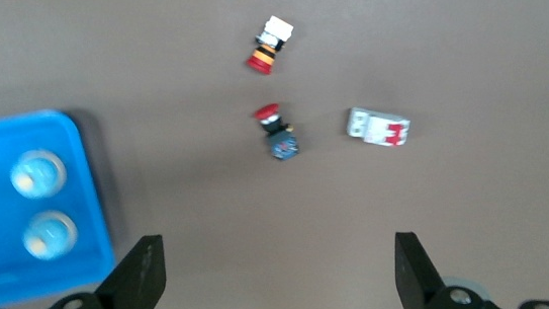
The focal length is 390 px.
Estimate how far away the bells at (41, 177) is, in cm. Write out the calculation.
Actual size ~ 6.7 cm
Edge pixels: (20, 157), (56, 192)
Size in pixels = sqrt((56 - 20)**2 + (192 - 157)**2) = 50 px
Distance from the camera = focal length * actual size / size in pixels = 390 * 6.7 / 50 = 52.3 cm
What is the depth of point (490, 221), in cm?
62.4
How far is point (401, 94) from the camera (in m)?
0.59
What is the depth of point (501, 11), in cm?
57.7
